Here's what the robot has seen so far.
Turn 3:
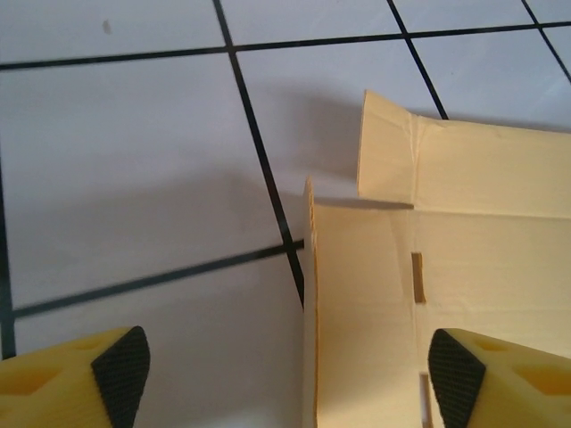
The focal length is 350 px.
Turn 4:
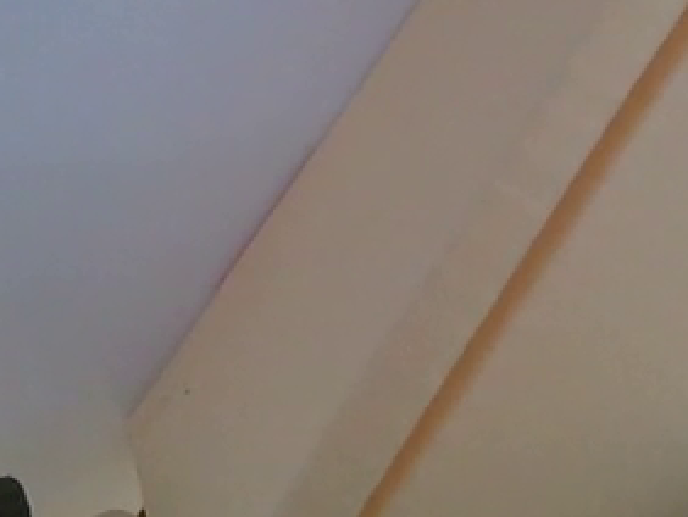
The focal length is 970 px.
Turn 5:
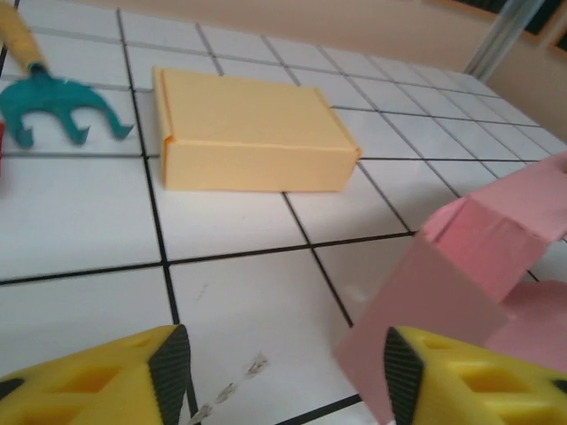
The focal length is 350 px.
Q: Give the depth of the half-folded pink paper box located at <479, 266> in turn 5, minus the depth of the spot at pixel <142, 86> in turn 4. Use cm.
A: 5.7 cm
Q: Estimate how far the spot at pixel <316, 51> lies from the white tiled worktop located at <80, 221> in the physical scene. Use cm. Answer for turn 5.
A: 47.1 cm
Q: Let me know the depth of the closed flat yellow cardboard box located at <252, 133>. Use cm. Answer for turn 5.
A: 25.3 cm
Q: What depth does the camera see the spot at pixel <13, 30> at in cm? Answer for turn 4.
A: 9.4 cm
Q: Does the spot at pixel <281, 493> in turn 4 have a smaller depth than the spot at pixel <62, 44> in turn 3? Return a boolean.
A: true
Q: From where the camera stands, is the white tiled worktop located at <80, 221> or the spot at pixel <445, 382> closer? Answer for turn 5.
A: the spot at pixel <445, 382>
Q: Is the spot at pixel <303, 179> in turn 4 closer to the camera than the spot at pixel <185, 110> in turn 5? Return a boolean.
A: true
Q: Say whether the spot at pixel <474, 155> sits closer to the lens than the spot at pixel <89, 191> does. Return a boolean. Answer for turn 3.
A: false
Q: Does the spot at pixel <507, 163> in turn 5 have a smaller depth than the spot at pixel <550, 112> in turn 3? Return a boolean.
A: false
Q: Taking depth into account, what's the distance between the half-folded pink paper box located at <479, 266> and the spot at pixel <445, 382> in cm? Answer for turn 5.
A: 11.2 cm
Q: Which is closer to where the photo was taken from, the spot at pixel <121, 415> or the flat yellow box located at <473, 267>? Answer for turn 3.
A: the spot at pixel <121, 415>
